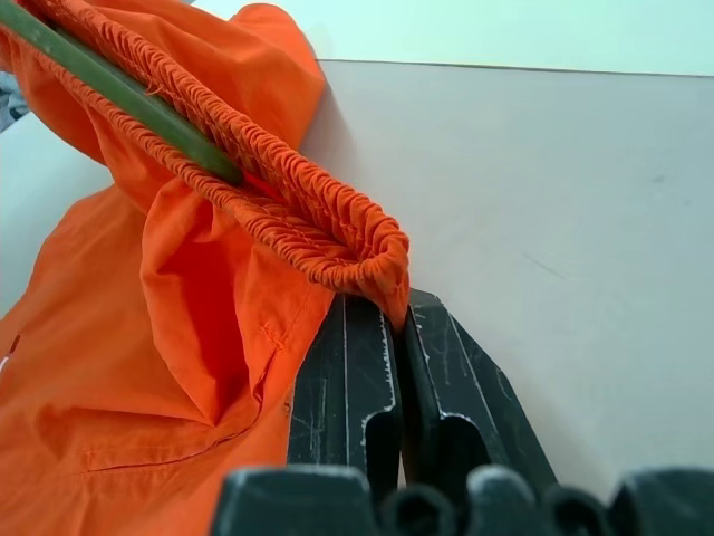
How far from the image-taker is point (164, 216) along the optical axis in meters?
0.158

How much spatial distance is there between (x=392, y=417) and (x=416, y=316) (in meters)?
0.018

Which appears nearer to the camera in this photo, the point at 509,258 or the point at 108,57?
the point at 108,57

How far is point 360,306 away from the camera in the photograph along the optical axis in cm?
7.1

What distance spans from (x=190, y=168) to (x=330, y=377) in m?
0.067

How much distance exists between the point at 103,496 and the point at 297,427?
151 mm

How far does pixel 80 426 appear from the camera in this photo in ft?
0.609

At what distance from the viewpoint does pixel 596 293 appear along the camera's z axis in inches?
6.58

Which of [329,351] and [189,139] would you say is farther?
[189,139]

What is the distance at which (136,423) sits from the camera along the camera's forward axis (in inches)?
6.97

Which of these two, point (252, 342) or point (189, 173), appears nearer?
point (189, 173)

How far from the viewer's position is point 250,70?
0.202 meters

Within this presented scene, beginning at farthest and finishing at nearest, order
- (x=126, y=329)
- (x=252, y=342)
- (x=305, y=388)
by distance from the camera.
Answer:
(x=126, y=329) > (x=252, y=342) > (x=305, y=388)

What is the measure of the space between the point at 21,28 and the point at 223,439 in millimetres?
141

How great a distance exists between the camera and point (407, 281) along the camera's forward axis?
0.240ft

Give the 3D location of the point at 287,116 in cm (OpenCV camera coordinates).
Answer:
(-3.3, -7.9, 23.1)

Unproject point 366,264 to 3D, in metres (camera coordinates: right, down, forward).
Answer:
(0.003, -0.001, 0.071)

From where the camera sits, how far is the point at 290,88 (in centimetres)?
23.6

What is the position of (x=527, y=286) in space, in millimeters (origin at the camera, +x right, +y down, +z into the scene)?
(71, 8, 177)

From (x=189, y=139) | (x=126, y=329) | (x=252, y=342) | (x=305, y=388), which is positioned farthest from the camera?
(x=126, y=329)

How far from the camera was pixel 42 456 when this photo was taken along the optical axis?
18.5 cm

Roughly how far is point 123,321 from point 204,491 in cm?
11.2

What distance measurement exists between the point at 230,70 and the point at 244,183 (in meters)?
0.111
